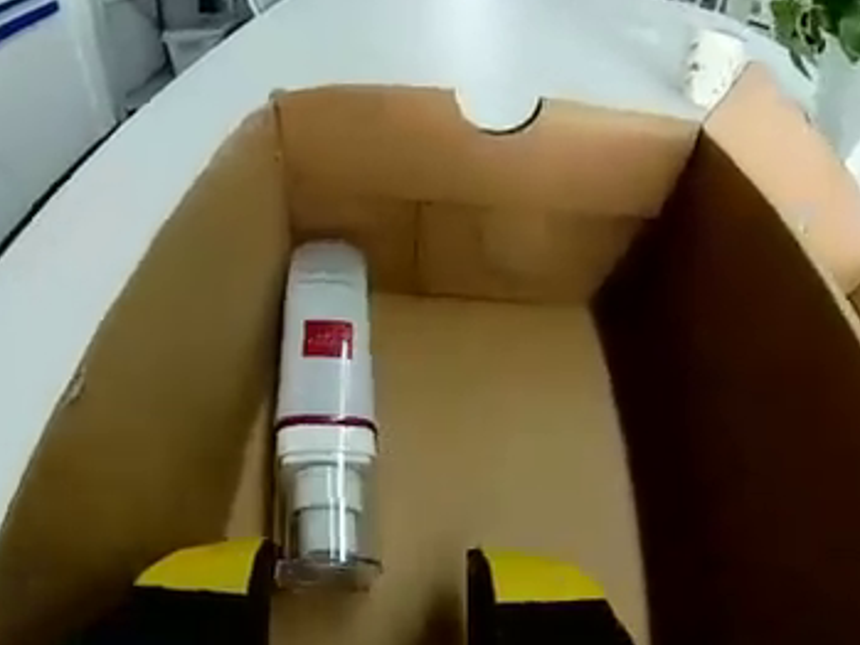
1. Turning the picture 90 degrees anticlockwise into portrait, which half would hold the box seen at (669, 372), the top or bottom?
Top.
2. Is the box seen at (669, 372)'s pixel x-coordinate less than half the image width?
No.
